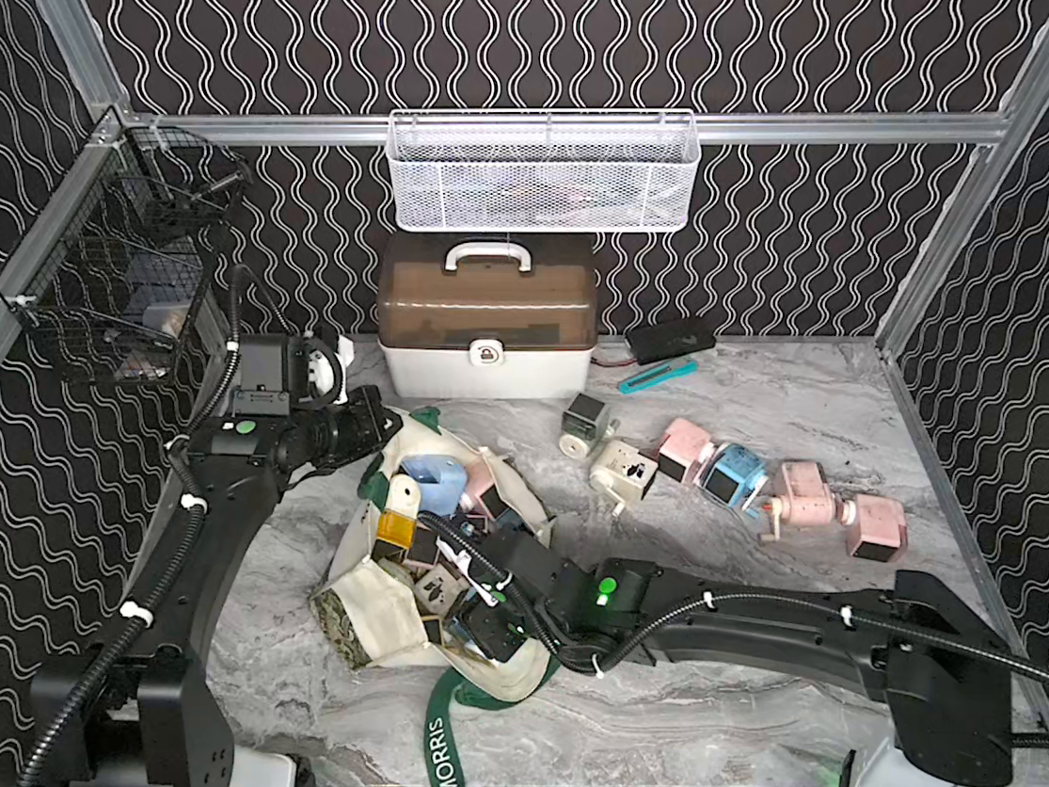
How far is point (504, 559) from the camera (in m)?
0.60
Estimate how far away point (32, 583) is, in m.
0.80
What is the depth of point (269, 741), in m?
0.82
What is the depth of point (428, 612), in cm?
87.2
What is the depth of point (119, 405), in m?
0.97
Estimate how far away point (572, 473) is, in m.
1.05
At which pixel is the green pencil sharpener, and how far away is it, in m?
(584, 420), 1.015 m
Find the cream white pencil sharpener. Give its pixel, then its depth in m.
(620, 472), 1.003 m
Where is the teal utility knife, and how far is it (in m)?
(649, 377), 1.170 m
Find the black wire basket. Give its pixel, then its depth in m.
(112, 289), 0.953 m
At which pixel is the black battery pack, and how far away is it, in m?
(660, 342), 1.201 m
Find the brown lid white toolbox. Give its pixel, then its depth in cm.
(483, 315), 108.6 cm
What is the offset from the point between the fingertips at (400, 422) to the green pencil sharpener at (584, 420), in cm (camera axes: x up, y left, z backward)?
0.1, -23.6, -18.1
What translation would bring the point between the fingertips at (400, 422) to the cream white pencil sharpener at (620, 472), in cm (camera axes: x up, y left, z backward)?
-7.3, -28.6, -16.9
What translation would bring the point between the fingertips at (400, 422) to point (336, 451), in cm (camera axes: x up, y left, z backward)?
-2.8, 4.6, 11.6
